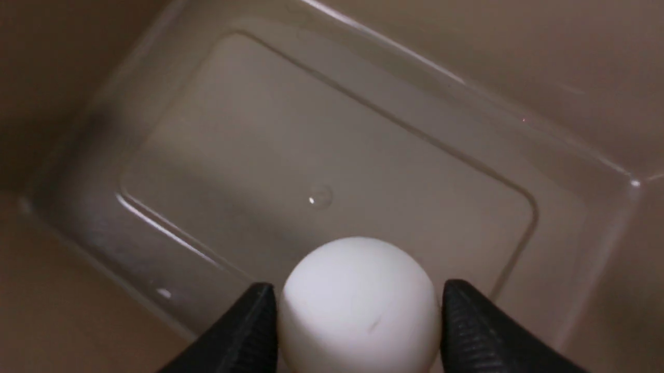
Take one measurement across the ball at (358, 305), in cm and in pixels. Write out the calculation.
Real span: about 3.7 cm
Endpoints: (279, 305), (438, 305)
Span in the image = 438 - 279 = 159 px
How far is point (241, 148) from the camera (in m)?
0.23
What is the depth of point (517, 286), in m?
0.21
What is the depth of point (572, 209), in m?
0.21
